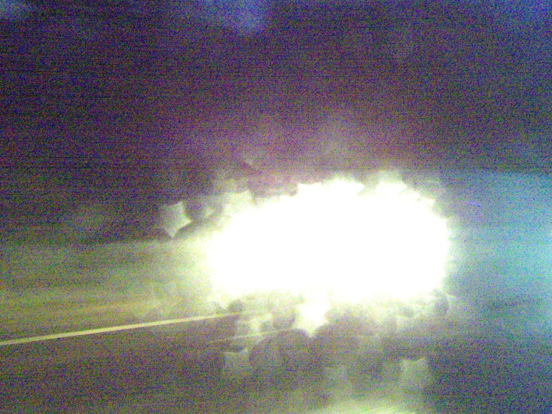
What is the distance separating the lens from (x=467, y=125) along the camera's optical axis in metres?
15.5

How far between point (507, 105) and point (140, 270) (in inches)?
597

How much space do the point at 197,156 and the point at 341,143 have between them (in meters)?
4.84

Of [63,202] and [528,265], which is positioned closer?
[528,265]

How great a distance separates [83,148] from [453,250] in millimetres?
9898

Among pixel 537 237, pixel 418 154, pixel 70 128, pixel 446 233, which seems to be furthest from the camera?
pixel 418 154

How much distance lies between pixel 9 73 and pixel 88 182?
196 inches

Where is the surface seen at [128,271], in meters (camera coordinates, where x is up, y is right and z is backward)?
(-1.12, -2.67, -7.88)

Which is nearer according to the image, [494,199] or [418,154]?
[494,199]

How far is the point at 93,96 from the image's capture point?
11.7 meters

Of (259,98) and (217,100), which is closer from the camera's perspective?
(259,98)

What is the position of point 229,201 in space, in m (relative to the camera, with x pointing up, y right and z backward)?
(0.15, -1.20, -11.09)

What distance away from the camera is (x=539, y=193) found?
526 cm

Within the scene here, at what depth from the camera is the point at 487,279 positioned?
471cm

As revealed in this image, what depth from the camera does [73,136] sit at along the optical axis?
11.2 meters

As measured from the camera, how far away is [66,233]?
8727 millimetres

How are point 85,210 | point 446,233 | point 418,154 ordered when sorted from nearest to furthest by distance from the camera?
point 446,233
point 85,210
point 418,154

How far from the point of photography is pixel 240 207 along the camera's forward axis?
10.1 m

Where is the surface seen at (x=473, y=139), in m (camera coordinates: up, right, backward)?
(2.53, 7.68, -15.76)

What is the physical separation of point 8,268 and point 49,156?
12.9 feet

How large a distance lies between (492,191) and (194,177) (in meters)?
8.28

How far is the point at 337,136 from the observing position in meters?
15.5

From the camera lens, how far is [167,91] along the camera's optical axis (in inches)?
583
